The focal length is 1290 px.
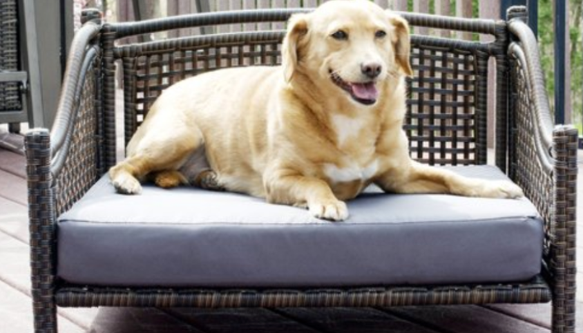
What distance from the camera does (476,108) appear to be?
355 cm

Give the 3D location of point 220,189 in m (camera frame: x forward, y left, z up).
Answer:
(3.17, 0.18, -0.06)

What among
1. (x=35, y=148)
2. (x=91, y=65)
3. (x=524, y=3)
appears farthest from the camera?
(x=524, y=3)

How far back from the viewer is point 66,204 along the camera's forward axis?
2866 millimetres

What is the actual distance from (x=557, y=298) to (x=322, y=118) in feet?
2.29

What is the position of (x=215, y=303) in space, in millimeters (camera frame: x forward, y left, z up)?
(2669, 156, -283)

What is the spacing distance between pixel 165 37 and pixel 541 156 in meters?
5.09

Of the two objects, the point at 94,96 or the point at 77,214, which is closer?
the point at 77,214

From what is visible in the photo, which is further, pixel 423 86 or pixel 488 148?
pixel 488 148

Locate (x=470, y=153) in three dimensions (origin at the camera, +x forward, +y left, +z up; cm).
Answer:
(360, -50, 4)

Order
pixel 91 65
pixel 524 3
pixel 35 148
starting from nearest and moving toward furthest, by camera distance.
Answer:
pixel 35 148 → pixel 91 65 → pixel 524 3

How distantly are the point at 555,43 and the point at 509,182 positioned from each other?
2.66 metres

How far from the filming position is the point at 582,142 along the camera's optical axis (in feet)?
17.7

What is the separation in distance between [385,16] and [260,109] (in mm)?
397

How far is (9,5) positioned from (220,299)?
128 inches

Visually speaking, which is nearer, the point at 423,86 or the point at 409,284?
the point at 409,284

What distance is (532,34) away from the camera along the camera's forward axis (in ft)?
10.4

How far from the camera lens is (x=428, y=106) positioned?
3603mm

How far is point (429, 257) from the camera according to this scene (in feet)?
8.66

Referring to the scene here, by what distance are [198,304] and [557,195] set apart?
77cm

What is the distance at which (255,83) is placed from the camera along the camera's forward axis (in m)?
3.25

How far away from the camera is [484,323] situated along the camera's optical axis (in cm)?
296

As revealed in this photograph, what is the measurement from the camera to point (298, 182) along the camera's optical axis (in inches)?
114
